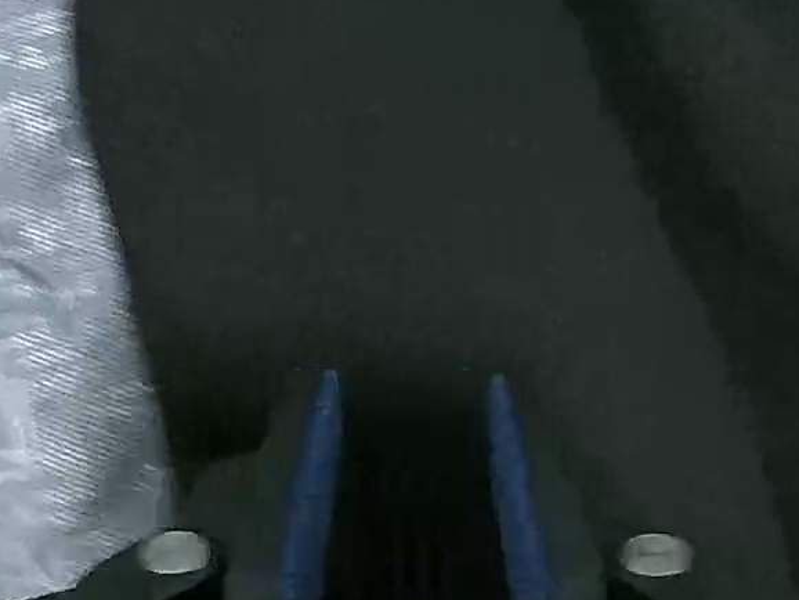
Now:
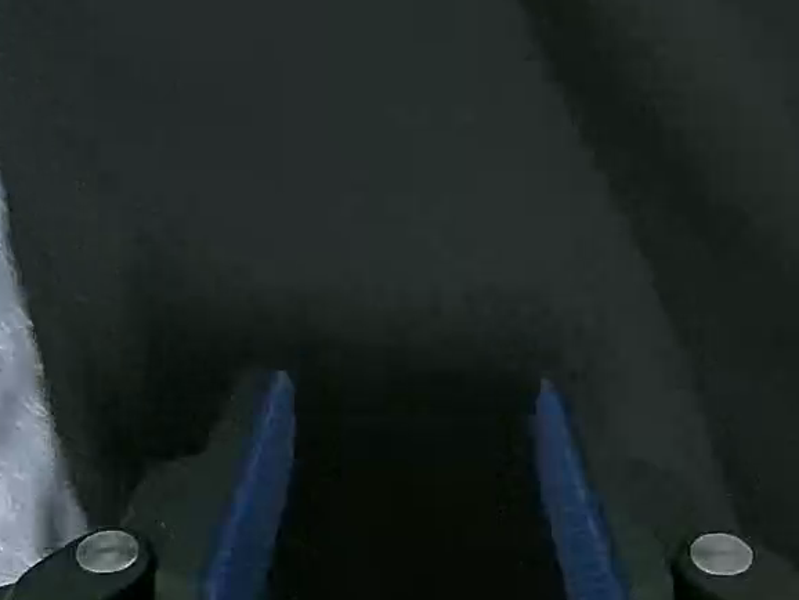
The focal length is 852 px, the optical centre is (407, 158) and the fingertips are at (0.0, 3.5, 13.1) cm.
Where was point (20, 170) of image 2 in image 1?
[135, 237]
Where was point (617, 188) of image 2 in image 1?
[676, 237]
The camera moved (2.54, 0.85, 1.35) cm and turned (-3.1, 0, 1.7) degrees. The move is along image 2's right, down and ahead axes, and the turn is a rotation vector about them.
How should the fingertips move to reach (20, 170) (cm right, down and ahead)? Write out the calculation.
In image 1: (135, 237)
Lens distortion: too large to triangulate
Estimated depth ≈ 17.5 cm
Right of the camera ≈ -8.6 cm
Down from the camera ≈ 0.3 cm
From the fingertips = (right, down, depth) - fingertips = (-8.6, 0.3, 17.5) - (0.0, 3.5, 13.1) = (-8.6, -3.2, 4.4) cm
Between the fingers? no
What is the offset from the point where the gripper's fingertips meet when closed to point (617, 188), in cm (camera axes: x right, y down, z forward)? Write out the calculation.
In image 1: (676, 237)
Lens distortion: too large to triangulate
Estimated depth ≈ 19.0 cm
Right of the camera = (x - centre x) * depth / focal length = (617 - 407) * 19.0 / 852 = 4.7 cm
Down from the camera = (y - centre y) * depth / focal length = (188 - 158) * 19.0 / 852 = 0.7 cm
From the fingertips = (right, down, depth) - fingertips = (4.7, 0.7, 19.0) - (0.0, 3.5, 13.1) = (4.7, -2.8, 5.9) cm
Between the fingers? no
